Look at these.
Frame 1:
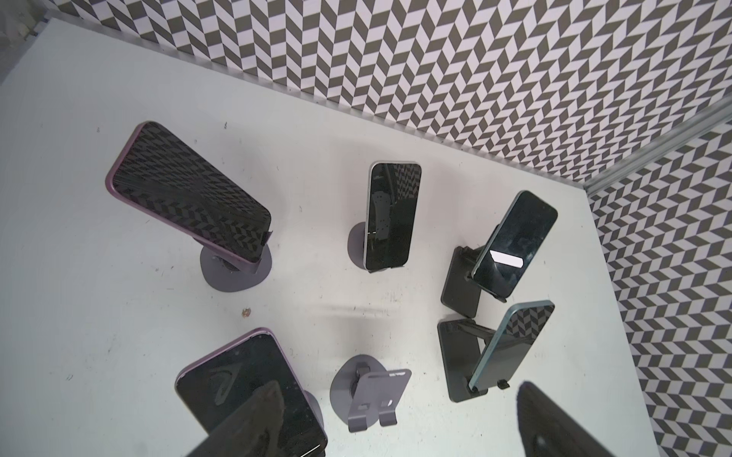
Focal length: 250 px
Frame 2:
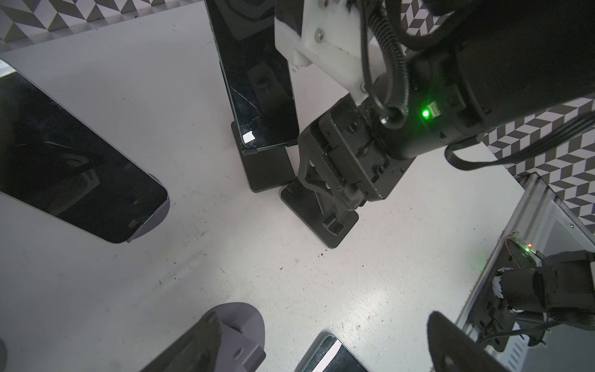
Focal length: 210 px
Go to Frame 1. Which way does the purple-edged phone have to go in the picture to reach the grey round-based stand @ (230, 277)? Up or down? down
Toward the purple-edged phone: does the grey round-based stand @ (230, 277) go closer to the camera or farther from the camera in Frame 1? closer
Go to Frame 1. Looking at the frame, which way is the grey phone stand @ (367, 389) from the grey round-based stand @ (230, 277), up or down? down
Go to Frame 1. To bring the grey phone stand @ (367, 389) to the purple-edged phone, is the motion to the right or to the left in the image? left
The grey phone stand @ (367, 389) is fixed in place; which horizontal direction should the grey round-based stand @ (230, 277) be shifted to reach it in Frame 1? right
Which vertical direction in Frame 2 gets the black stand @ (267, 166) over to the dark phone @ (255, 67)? up
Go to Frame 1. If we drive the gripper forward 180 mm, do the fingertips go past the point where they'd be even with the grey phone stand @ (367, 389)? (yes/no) yes
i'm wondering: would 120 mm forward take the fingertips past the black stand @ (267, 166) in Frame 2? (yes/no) no
